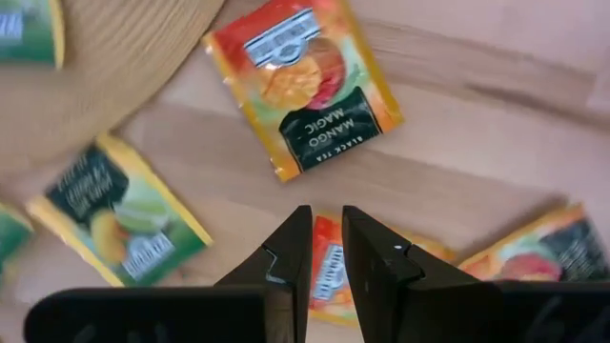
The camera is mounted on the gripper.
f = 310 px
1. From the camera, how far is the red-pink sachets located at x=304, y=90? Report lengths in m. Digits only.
0.141
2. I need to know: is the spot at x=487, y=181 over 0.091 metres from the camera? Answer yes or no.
Yes
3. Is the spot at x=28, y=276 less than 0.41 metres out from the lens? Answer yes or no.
Yes
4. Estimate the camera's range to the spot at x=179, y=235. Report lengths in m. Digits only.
0.160
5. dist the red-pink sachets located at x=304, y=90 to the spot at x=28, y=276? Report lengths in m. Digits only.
0.188
